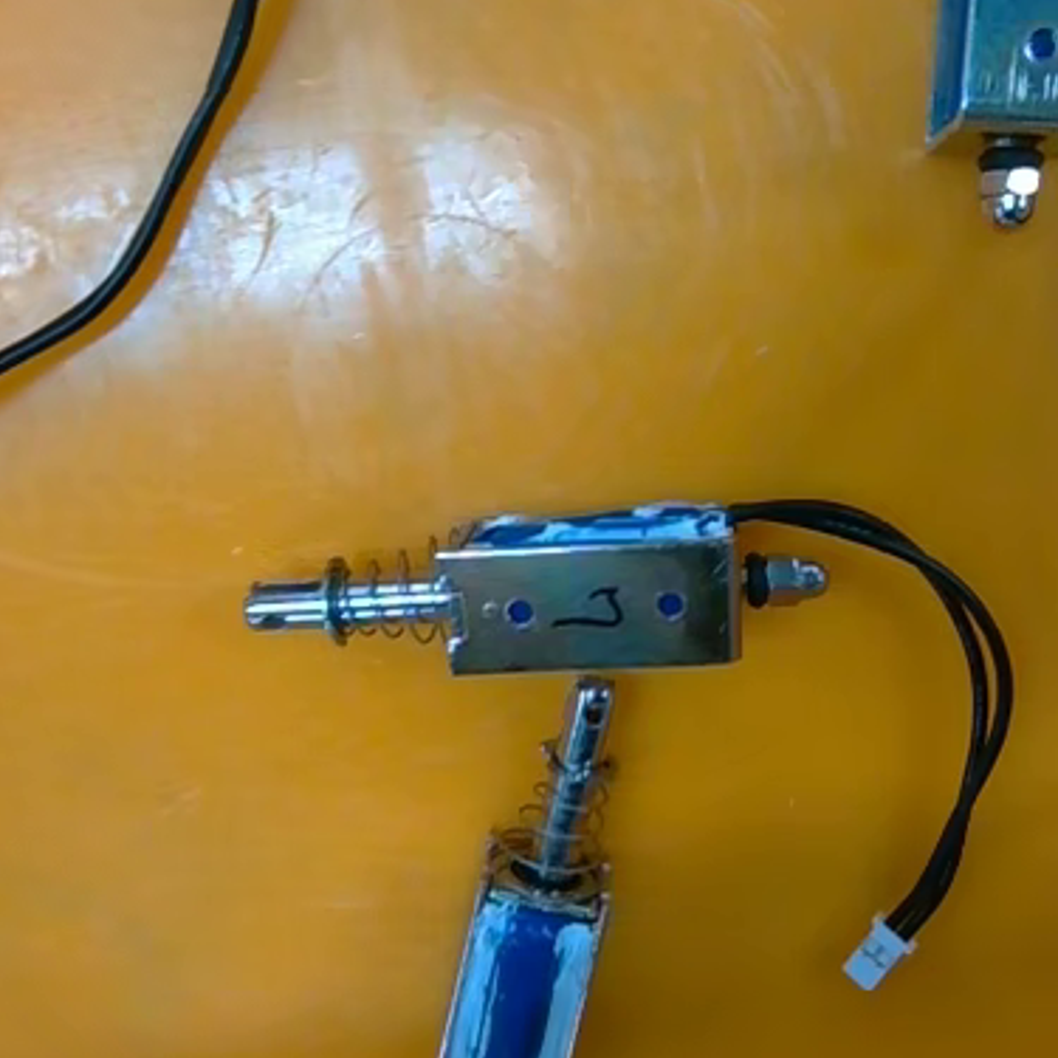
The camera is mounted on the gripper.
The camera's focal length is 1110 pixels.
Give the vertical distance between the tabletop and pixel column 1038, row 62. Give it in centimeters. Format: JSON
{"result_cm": 1.6}
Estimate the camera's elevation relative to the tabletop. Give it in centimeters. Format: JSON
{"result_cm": 12.2}
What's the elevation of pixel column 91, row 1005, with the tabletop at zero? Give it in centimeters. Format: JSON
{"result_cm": 0.0}
